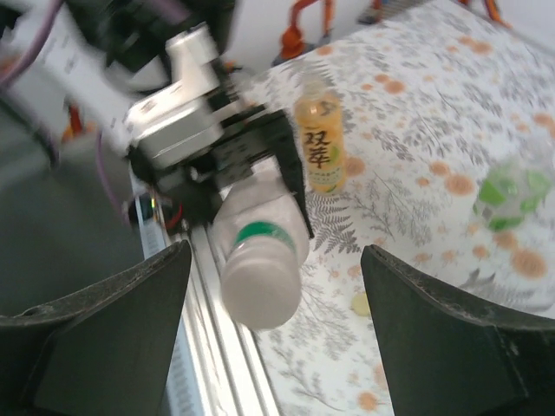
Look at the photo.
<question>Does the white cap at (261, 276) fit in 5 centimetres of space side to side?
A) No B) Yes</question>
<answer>B)</answer>
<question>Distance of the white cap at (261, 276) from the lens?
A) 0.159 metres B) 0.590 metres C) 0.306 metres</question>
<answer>A)</answer>
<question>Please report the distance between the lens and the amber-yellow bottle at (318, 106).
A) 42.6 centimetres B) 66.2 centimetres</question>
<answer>A)</answer>
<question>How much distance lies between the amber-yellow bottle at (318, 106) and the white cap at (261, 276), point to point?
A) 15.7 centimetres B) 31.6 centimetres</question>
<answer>B)</answer>
